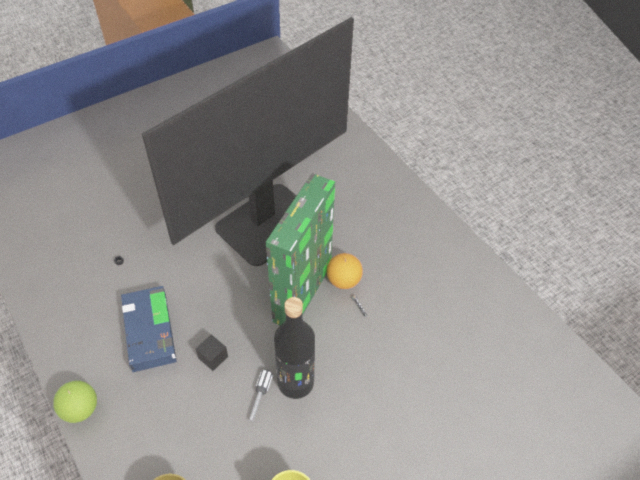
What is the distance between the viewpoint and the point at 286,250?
47.57 inches

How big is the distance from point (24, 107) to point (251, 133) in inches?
30.51

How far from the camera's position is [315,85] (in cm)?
140.1

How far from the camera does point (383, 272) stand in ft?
5.04

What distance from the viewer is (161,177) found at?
123.3 cm

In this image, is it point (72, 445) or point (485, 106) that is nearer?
point (72, 445)

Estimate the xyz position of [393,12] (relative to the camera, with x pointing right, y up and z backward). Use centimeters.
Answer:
(37.4, 115.6, -336.0)

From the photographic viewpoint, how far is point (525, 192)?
2.63 m

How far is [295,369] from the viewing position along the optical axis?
1.24 m

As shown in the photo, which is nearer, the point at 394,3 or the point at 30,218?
the point at 30,218

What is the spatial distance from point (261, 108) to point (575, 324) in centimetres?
148.1

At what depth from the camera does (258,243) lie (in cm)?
157.0

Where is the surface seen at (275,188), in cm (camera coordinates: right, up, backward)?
(-11.3, 13.1, -167.6)

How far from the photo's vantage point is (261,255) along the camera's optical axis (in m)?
1.55

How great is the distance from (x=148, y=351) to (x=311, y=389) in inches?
13.59

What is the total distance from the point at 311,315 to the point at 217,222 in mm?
342

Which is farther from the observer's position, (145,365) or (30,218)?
(30,218)
